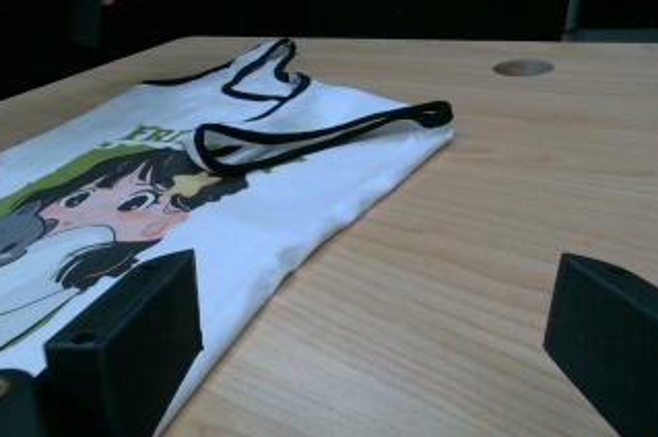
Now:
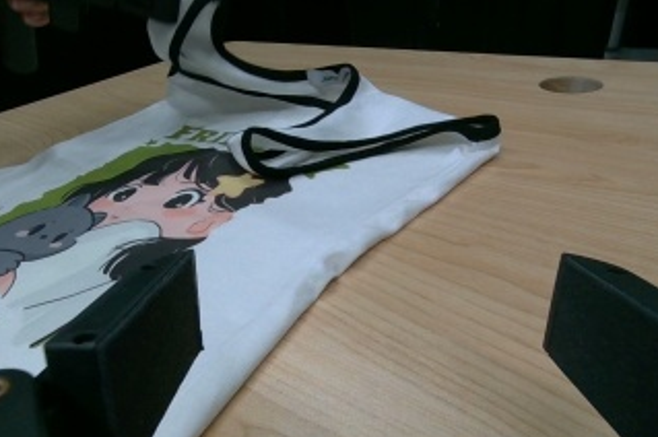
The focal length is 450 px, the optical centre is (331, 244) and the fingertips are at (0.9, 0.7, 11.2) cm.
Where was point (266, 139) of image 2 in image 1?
[219, 135]
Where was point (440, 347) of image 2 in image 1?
[395, 335]
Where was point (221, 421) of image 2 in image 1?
[176, 423]
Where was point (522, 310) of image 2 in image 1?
[475, 293]
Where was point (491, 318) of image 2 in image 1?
[445, 303]
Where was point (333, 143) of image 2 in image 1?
[288, 135]
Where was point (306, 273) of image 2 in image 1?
[261, 269]
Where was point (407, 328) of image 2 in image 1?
[362, 318]
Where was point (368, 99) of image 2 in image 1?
[322, 90]
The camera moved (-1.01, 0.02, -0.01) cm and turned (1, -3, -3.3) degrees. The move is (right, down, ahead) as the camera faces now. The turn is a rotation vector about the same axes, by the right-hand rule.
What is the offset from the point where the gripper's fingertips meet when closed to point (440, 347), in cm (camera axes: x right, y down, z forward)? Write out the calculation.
Same point in image 1: (395, 335)
Lens distortion: small
Corrected for the turn = (395, 335) rotated by (-1, 3, 3.3) degrees = (414, 348)
Parallax in x = 414 - 440 = -26 px
Pixels from centre = 414 - 331 = 83 px
Depth = (focal length · move right - pixels from centre · move ahead) / parallax = (450 · (-1.01) - 83 · (-0.01)) / (-26) = (-454.5 - (-0.83)) / (-26) = -453.67 / (-26) = 17.4 cm
Right of the camera = (x - centre x) · depth / focal length = (440 - 331) · 17.4 / 450 = 4.2 cm
Down from the camera = (y - centre y) · depth / focal length = (347 - 244) · 17.4 / 450 = 4.0 cm
From the fingertips = (right, down, depth) - fingertips = (4.2, 4.0, 17.4) - (0.9, 0.7, 11.2) = (3.3, 3.3, 6.2) cm
If I closed now, would that point be between the fingertips? no
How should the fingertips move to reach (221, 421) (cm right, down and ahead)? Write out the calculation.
Same point in image 1: (176, 423)
Lens distortion: small
Corrected for the turn = (176, 423) rotated by (-1, 3, 3.3) degrees = (191, 421)
Parallax in x = 191 - 221 = -30 px
Pixels from centre = 191 - 331 = -140 px
Depth = (focal length · move right - pixels from centre · move ahead) / parallax = (450 · (-1.01) - (-140) · (-0.01)) / (-30) = (-454.5 - 1.4) / (-30) = -455.9 / (-30) = 15.2 cm
Right of the camera = (x - centre x) · depth / focal length = (221 - 331) · 15.2 / 450 = -3.7 cm
Down from the camera = (y - centre y) · depth / focal length = (421 - 244) · 15.2 / 450 = 6.0 cm
From the fingertips = (right, down, depth) - fingertips = (-3.7, 6.0, 15.2) - (0.9, 0.7, 11.2) = (-4.6, 5.3, 4.0) cm
If I closed now, would that point be between the fingertips? no
